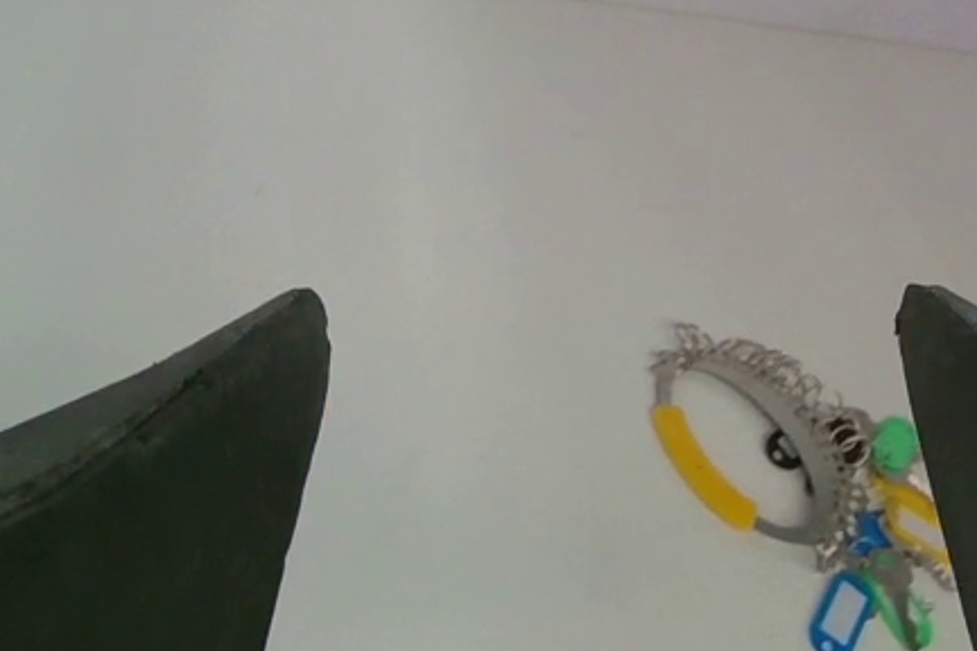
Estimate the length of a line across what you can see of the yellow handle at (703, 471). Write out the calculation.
Real size: about 8.0 cm
Edges: (654, 408), (749, 530)
Apparent size = sqrt((749 - 654)^2 + (530 - 408)^2) = 155 px
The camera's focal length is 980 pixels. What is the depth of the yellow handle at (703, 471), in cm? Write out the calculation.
Distance = focal length * real size / apparent size = 980 * 8.0 / 155 = 50.6 cm
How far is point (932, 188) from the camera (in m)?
0.78
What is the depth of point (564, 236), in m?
0.61
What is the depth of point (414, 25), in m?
0.72
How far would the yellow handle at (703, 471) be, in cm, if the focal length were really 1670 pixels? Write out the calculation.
Distance = focal length * real size / apparent size = 1670 * 8.0 / 155 = 86.2 cm
